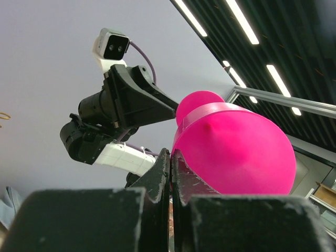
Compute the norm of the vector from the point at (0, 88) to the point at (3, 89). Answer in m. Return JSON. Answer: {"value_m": 0.007}
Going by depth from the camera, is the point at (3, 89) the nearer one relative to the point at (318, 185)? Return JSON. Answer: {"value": true}
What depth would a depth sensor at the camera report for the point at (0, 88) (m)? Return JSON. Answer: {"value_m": 0.642}
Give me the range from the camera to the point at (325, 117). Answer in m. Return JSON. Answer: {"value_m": 3.089}
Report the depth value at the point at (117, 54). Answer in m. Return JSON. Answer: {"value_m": 0.335}
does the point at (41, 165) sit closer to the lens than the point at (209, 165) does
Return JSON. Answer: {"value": false}
